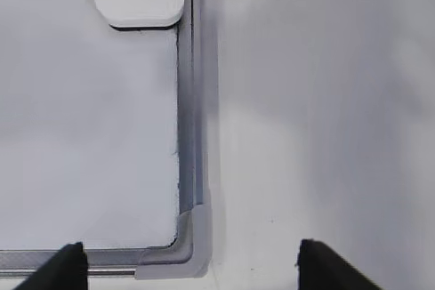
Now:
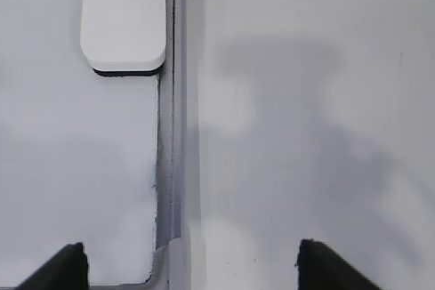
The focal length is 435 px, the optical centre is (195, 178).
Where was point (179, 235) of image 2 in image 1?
[201, 201]
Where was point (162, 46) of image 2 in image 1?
[180, 3]
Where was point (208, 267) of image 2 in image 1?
[228, 228]
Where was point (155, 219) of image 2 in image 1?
[177, 184]
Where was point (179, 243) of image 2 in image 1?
[201, 209]
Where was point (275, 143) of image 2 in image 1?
[296, 102]
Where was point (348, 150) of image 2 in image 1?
[369, 109]
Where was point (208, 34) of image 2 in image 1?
out of view
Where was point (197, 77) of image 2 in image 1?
[217, 29]
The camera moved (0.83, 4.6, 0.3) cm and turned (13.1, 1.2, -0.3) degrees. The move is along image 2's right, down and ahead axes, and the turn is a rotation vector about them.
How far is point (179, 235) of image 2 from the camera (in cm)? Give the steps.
Match in image 1: (201, 201)
Lens distortion: small
With the camera's turn undone = (201, 201) rotated by (-13.1, -1.2, 0.3) degrees = (192, 304)
Disparity in y = 304 − 235 = 69 px
Pixels from centre = 304 − 178 = 126 px
Depth = (focal length × move down − pixels from centre × move ahead) ÷ disparity = (435 × 4.6 − 126 × 0.3) ÷ 69 = (2001 − 37.8) ÷ 69 = 1963.2 ÷ 69 = 28.5 cm
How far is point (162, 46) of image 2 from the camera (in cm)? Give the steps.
Match in image 1: (180, 3)
Lens distortion: small
With the camera's turn undone = (180, 3) rotated by (-13.1, -1.2, 0.3) degrees = (173, 110)
Disparity in y = 110 − 46 = 64 px
Pixels from centre = 110 − 178 = -68 px
Depth = (focal length × move down − pixels from centre × move ahead) ÷ disparity = (435 × 4.6 − (-68) × 0.3) ÷ 64 = (2001 − (-20.4)) ÷ 64 = 2021.4 ÷ 64 = 31.6 cm
